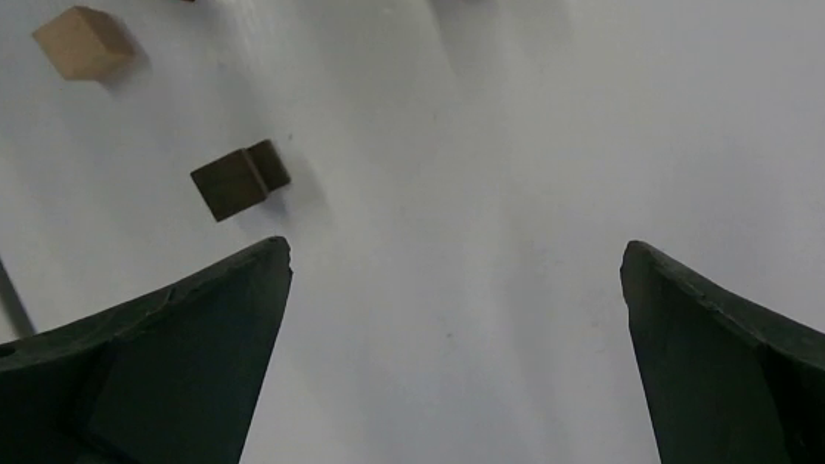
1. How much jaw opening does the light tan block seen at (x=84, y=43) require?
[A] 24 mm
[B] 40 mm
[B]
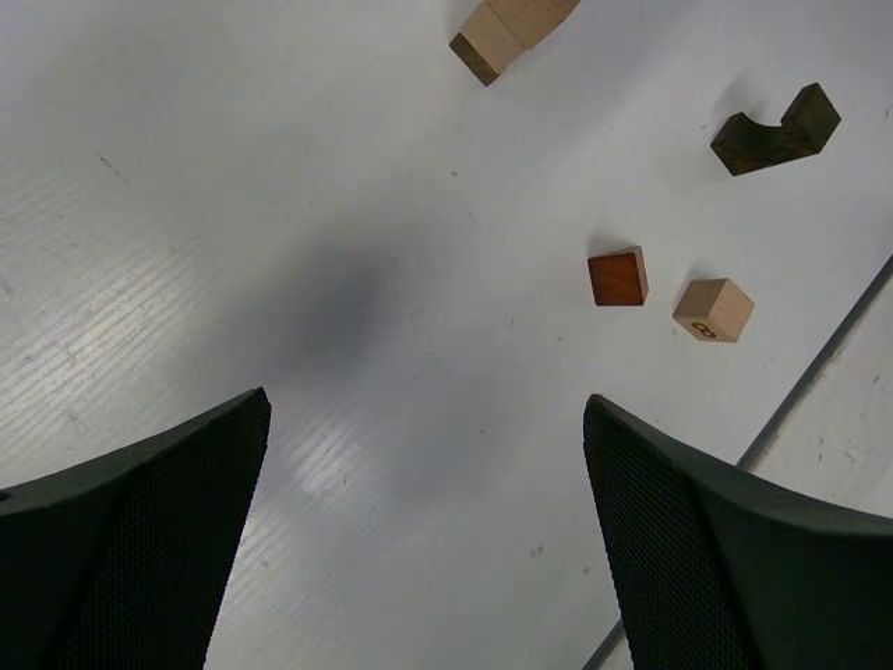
2. How much jaw opening does the light tan cube seen at (x=715, y=307) require?
[A] 40 mm
[B] 62 mm
[A]
